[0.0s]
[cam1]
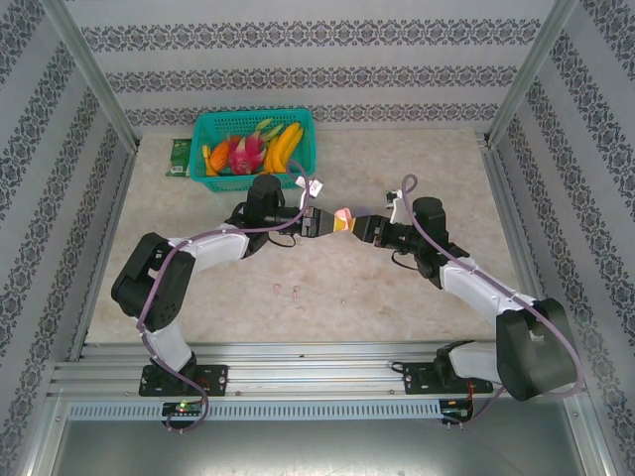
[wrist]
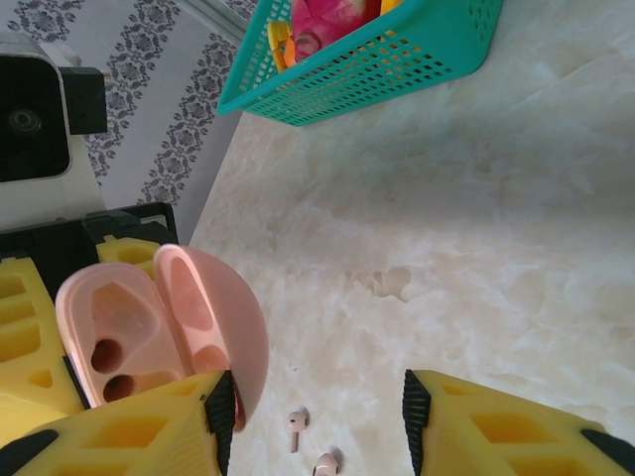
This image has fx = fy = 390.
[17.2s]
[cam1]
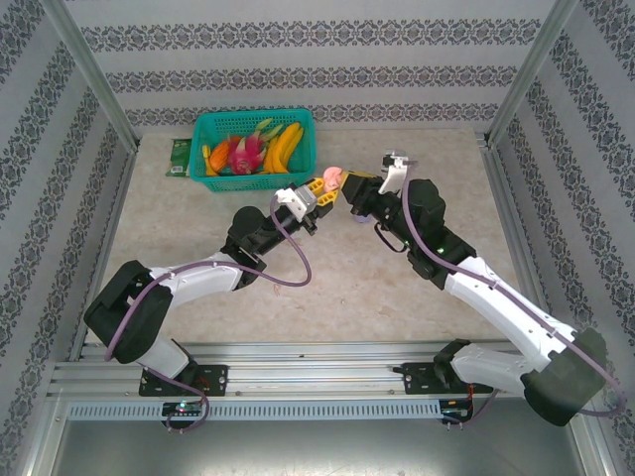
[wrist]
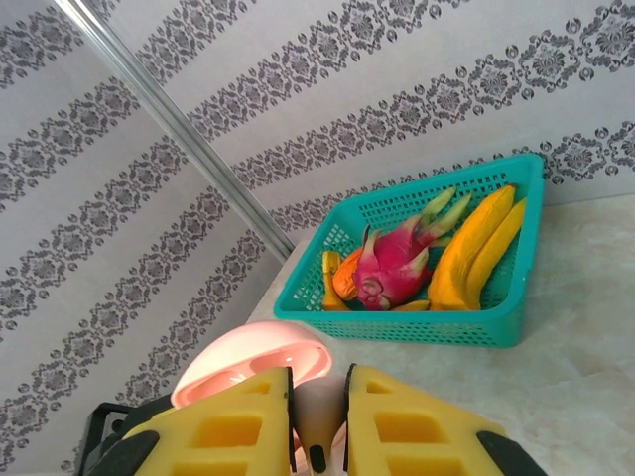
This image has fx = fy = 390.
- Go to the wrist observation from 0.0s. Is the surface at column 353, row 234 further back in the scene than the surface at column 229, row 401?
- yes
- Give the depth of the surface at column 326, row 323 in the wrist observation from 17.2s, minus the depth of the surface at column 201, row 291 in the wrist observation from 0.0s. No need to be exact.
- 46 cm
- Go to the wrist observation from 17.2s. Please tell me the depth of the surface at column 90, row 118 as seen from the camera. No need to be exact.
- 69 cm
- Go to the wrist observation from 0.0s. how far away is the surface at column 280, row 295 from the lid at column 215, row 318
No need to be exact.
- 34 cm
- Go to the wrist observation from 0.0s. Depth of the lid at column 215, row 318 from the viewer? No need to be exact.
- 9 cm
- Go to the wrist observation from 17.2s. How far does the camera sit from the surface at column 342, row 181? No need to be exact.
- 72 cm
